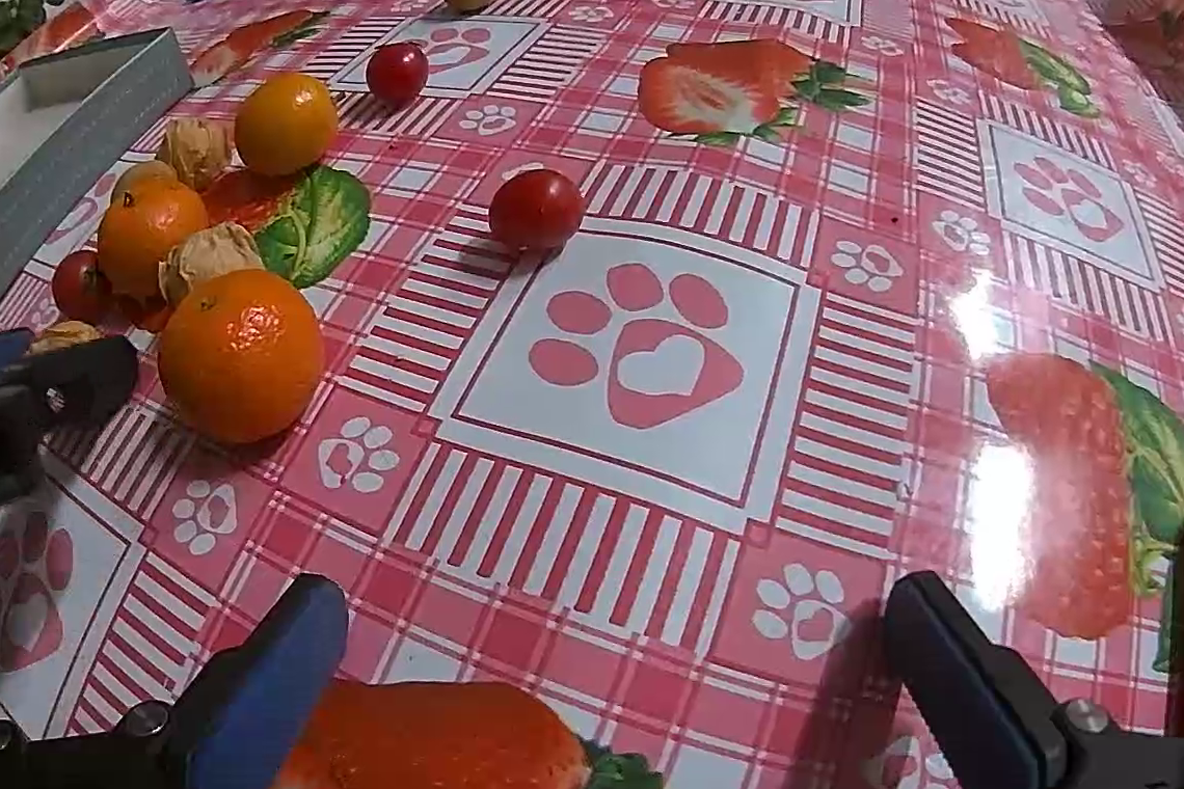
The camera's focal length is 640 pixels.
the loose tomato distance from viewpoint ... 5.8 in.
the loose tomato real width ... 0.9 in.
